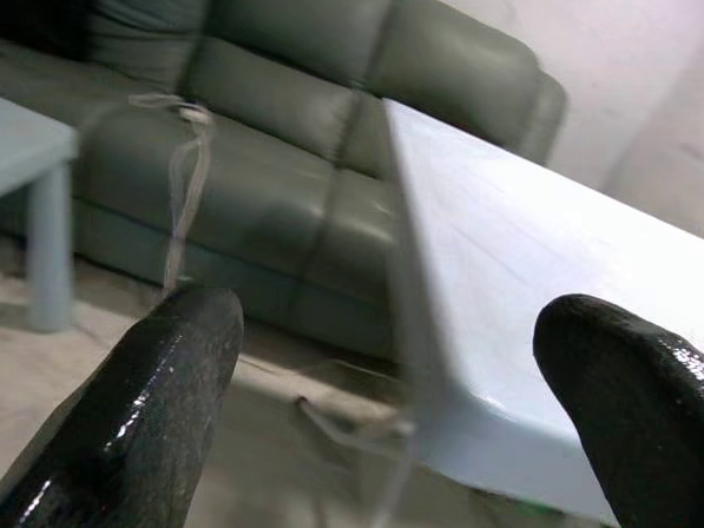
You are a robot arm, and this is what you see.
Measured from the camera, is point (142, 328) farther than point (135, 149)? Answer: nope
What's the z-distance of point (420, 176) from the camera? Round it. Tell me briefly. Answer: The camera's distance to point (420, 176) comes out to 0.50 m.
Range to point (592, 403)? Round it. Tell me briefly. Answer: The camera's distance to point (592, 403) comes out to 0.08 m.
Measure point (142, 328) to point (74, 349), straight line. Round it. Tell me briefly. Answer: The straight-line distance between point (142, 328) and point (74, 349) is 1.08 m.
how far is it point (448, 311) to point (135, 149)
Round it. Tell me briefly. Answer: Between point (448, 311) and point (135, 149), the distance is 0.90 m.
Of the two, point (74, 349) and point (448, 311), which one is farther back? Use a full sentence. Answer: Between point (74, 349) and point (448, 311), the more distant from the lens is point (74, 349).
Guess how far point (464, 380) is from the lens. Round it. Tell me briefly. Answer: The camera's distance to point (464, 380) comes out to 0.21 m.
